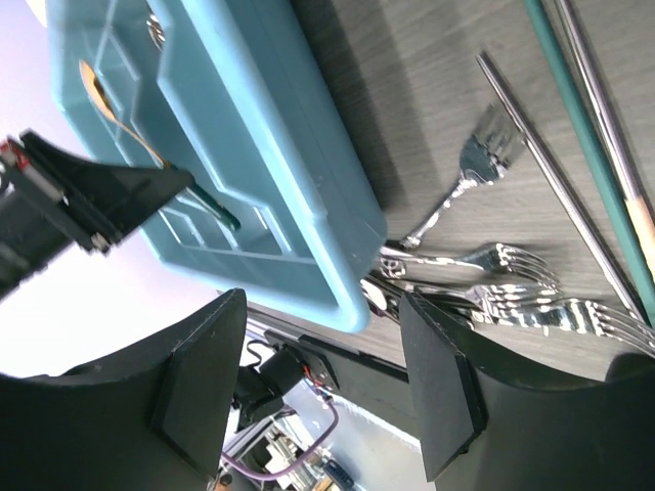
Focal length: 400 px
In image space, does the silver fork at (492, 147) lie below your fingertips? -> no
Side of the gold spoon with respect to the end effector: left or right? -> left
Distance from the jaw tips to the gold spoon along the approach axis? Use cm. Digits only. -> 19.7
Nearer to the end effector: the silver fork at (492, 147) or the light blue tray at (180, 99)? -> silver fork
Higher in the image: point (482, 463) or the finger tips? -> the finger tips
